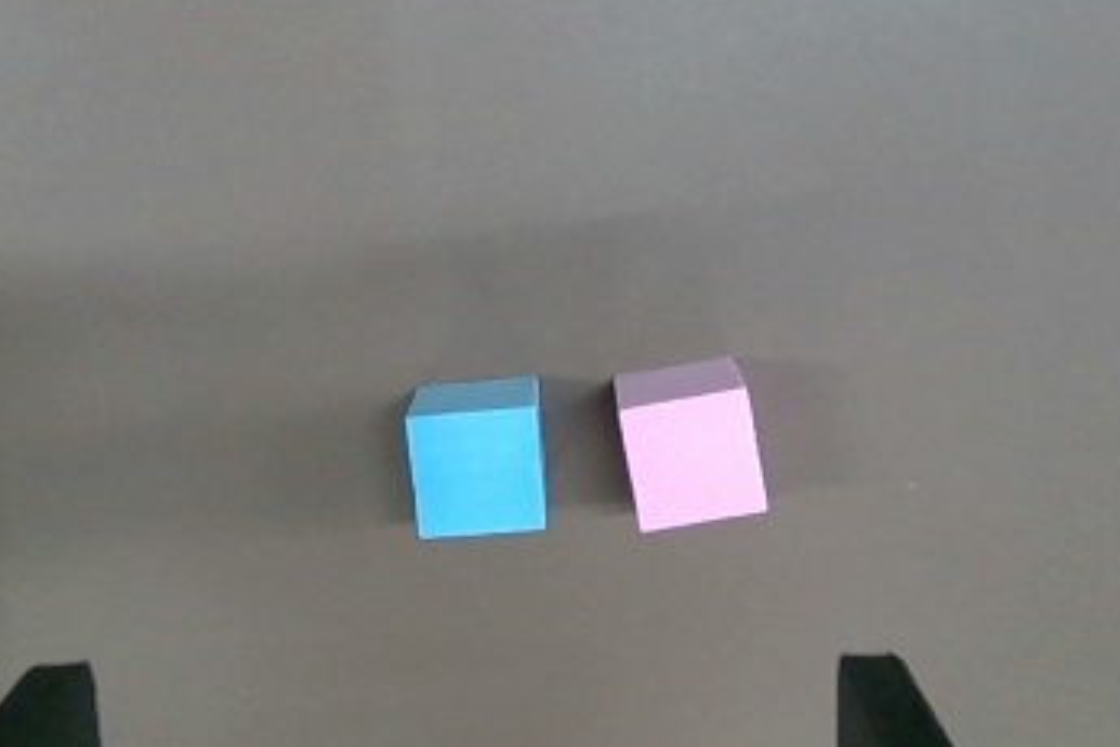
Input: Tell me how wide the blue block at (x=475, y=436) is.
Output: Roughly 6.2cm
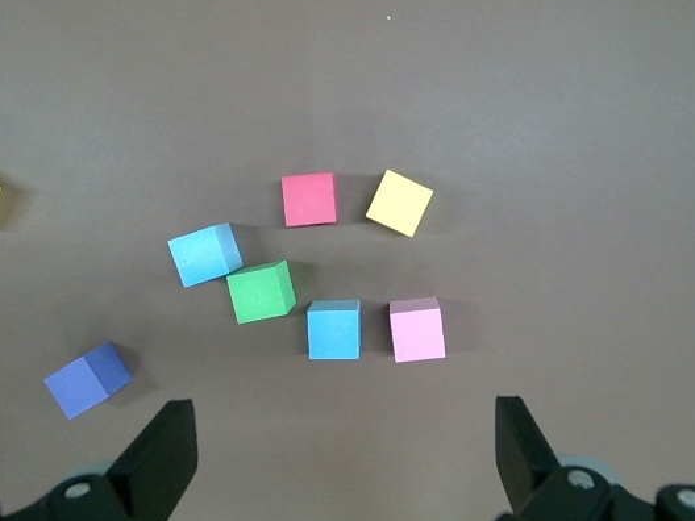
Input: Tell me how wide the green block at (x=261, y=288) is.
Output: Roughly 7.2cm
